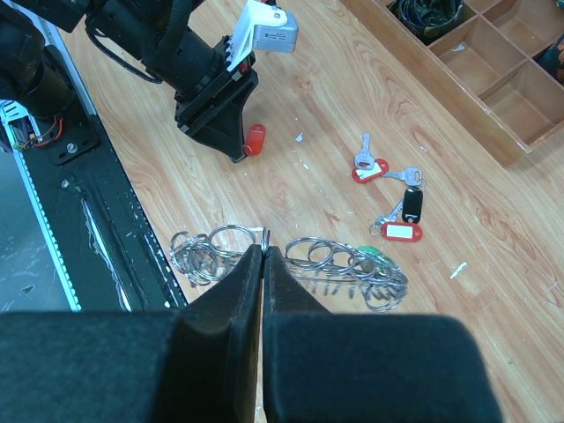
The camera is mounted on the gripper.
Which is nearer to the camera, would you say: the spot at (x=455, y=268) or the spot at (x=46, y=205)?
The spot at (x=455, y=268)
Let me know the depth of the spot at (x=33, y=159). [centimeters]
Roughly 47.7 cm
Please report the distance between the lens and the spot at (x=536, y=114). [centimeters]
Roughly 43.5 cm
